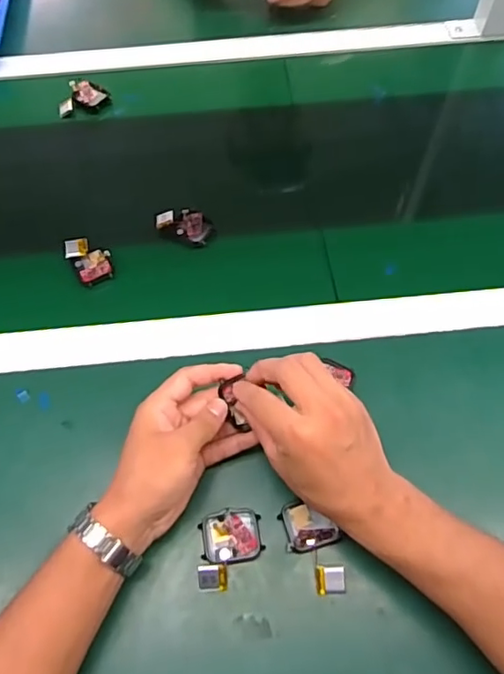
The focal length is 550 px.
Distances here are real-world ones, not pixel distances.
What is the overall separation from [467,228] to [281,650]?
1.872 ft

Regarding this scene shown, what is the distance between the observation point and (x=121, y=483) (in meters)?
0.390

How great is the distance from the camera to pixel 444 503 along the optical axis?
1.512 feet

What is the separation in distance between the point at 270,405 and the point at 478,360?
0.225 meters

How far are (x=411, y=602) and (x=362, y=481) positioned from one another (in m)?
0.106

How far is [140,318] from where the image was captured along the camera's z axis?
550 mm

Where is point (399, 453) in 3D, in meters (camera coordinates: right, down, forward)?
(0.128, 0.101, 0.482)

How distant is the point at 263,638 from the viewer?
15.90 inches

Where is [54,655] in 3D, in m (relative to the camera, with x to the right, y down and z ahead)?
(-0.127, 0.203, 0.353)

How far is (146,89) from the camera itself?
26.78 inches

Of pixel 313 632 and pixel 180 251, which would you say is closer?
pixel 313 632

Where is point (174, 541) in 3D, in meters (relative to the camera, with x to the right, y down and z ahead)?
(-0.061, 0.160, 0.433)

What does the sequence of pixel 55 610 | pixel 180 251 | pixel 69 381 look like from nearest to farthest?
pixel 55 610 → pixel 69 381 → pixel 180 251

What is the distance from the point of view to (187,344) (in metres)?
0.520

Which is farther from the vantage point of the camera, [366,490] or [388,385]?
[388,385]

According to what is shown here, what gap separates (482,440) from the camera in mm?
466

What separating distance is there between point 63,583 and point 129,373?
19.0 cm

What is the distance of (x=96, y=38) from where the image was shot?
2.563 feet

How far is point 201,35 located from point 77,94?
25.4 centimetres

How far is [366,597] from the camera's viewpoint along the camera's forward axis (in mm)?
412

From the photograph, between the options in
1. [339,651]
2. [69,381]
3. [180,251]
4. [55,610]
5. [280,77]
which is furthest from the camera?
[280,77]

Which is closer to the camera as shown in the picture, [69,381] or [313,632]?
[313,632]

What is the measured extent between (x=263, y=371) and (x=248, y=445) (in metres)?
0.078
